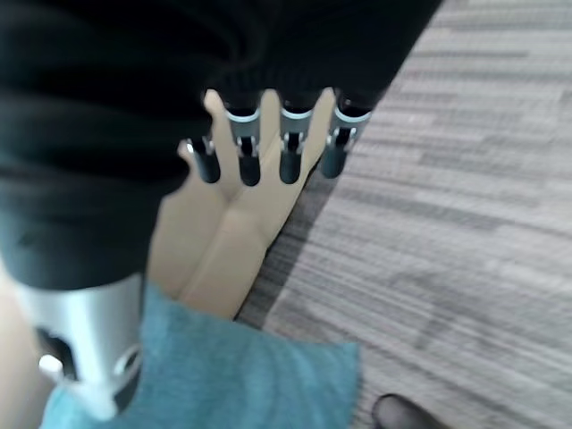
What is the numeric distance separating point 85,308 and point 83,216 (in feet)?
0.069

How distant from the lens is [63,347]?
0.204 feet

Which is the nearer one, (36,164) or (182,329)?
(36,164)

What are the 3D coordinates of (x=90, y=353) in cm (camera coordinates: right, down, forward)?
(-4.1, 2.8, 6.4)

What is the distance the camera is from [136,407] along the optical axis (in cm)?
17.1

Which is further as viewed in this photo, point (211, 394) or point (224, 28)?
point (211, 394)

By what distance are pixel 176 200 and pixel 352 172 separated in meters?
0.401

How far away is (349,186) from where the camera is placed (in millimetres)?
576

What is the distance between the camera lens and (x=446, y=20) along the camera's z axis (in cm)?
70.4

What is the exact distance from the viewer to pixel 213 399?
204mm

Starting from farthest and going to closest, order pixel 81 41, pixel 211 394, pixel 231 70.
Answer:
pixel 211 394 > pixel 231 70 > pixel 81 41

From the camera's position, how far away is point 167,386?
187mm

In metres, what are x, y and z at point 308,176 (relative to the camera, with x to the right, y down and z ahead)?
(0.081, -0.116, 0.632)

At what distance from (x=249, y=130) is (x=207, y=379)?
0.177 metres

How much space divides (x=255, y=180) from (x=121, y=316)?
0.133 m

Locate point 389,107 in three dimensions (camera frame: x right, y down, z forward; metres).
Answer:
(0.265, -0.273, 0.643)

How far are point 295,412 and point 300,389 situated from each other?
2.2cm

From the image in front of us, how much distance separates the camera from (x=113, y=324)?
6.5 cm

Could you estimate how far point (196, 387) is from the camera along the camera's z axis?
0.199m

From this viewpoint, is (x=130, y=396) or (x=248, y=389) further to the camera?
(x=248, y=389)

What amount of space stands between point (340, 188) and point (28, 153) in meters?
0.571

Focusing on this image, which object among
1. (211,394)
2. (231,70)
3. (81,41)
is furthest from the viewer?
(211,394)

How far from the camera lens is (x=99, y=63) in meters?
0.043
